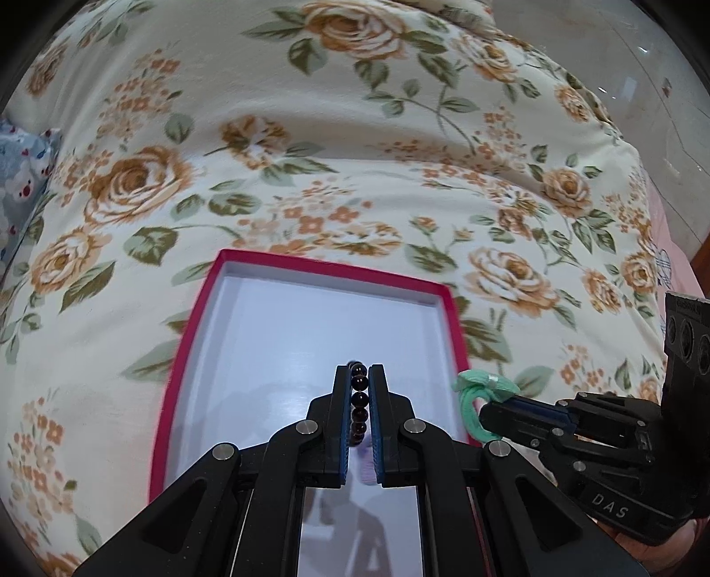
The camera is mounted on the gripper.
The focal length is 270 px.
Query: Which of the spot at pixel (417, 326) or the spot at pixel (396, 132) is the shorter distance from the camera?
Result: I'd say the spot at pixel (417, 326).
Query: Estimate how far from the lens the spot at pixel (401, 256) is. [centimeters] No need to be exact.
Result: I'd estimate 30 cm.
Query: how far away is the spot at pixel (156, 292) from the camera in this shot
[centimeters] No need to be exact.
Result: Approximately 21 cm.
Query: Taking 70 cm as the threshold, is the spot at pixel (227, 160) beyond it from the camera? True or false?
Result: False.
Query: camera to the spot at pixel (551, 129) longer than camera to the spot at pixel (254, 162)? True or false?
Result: True.
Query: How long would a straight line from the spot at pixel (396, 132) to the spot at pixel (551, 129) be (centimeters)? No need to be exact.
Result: Best guess: 40 cm.
